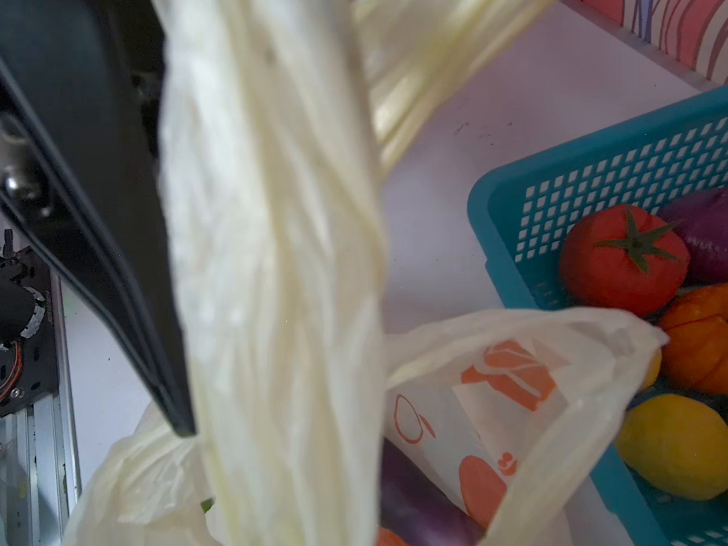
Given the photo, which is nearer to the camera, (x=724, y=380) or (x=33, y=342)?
(x=724, y=380)

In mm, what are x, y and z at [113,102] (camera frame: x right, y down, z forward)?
(-42, -27, 61)

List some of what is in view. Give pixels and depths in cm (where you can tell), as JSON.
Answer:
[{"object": "tomato", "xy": [623, 258], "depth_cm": 30.2}, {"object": "purple eggplant", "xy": [422, 511]}]

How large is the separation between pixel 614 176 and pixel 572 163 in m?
0.047

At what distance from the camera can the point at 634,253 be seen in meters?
0.301

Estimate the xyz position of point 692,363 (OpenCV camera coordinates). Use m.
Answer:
(0.215, 0.057, 0.285)

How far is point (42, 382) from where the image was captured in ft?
1.191

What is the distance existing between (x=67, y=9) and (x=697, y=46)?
600 millimetres

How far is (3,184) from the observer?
0.260 feet

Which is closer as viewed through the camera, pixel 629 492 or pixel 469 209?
pixel 629 492

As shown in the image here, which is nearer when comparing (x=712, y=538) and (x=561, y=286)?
(x=712, y=538)

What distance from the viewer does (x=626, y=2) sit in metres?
0.510

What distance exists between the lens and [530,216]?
0.324m

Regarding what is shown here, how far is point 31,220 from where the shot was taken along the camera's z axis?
8.4 cm

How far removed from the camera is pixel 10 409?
354mm

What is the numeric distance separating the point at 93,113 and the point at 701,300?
14.11 inches

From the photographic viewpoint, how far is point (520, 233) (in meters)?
0.336

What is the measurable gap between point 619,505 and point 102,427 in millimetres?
405
